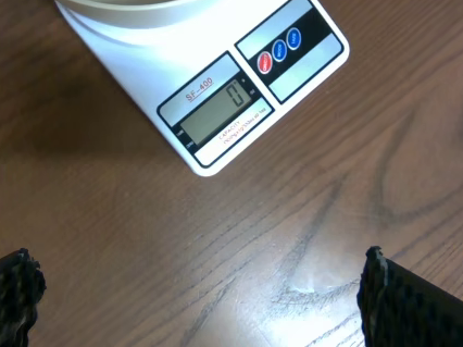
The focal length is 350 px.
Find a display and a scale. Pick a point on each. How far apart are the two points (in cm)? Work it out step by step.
Display: at (230, 98), depth ≈ 25.3 cm
Scale: at (216, 73), depth ≈ 25.1 cm
Offset in the image plane ≈ 2.0 cm
Depth offset = 25.3 - 25.1 = 0.2 cm
Distance = sqrt(offset in the image plane^2 + depth offset^2) = sqrt(2.0^2 + 0.2^2) = 2.0 cm
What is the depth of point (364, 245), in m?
0.27
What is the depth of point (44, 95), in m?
0.26
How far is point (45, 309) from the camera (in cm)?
24.7
